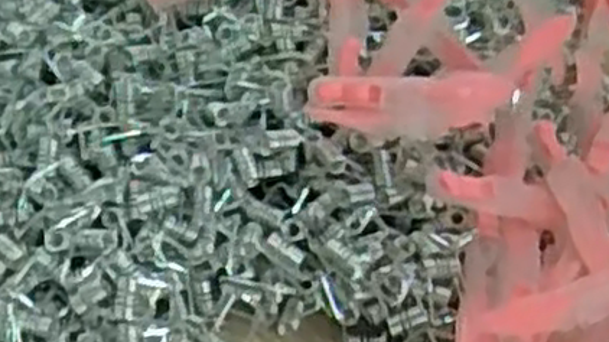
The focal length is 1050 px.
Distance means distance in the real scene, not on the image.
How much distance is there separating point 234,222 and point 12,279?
0.261 feet

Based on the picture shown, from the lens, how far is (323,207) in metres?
0.372

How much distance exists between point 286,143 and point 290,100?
0.018m

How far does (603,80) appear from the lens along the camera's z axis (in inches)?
18.55

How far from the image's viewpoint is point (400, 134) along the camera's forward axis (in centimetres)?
38.0

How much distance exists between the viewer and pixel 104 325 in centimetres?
34.9

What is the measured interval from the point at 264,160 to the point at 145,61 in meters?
0.064

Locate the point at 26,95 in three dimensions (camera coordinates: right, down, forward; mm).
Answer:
(-105, -29, 392)

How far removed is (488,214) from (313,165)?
0.211 feet

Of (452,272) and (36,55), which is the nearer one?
(452,272)

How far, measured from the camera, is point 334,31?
400mm

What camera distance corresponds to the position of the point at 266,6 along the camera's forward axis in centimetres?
40.8

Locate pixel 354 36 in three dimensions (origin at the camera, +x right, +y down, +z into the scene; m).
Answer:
(0.019, -0.051, 0.398)

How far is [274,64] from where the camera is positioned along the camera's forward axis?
39.5 centimetres

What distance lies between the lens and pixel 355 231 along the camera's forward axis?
36.5 centimetres

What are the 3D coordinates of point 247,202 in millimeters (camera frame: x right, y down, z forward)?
(-20, 11, 371)

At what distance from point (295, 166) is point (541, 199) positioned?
0.090 meters

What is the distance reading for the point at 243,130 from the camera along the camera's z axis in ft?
1.248

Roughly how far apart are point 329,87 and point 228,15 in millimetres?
57
